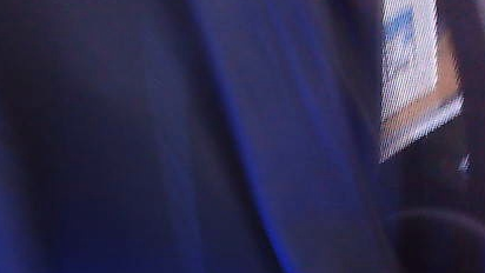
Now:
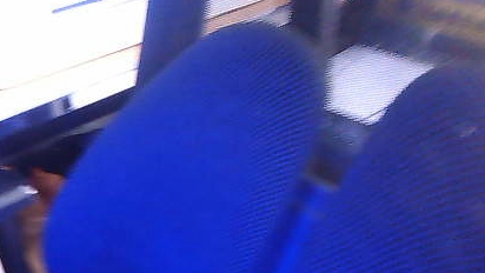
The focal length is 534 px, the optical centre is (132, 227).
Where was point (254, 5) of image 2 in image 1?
[421, 100]
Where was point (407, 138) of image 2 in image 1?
out of view
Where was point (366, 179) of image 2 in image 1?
out of view
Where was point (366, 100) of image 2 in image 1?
out of view
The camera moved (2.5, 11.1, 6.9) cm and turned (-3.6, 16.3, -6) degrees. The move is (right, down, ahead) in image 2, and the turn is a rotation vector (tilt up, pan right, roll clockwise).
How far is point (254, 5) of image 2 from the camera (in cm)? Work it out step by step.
In image 1: (421, 100)
Lens distortion: small
Corrected for the turn = (421, 100) rotated by (3.6, -16.3, 6) degrees = (261, 100)
Parallax in y = 100 - 5 = 95 px
Pixels from centre = 100 - 227 = -127 px
Depth = (focal length * move down - pixels from centre * move ahead) / parallax = (534 * 11.1 - (-127) * 6.9) / 95 = (5927.4 - (-876.3)) / 95 = 6803.7 / 95 = 71.6 cm
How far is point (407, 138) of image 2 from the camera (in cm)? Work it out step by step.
In image 1: out of view, so can't triangulate
Estimated depth ~ 26.1 cm
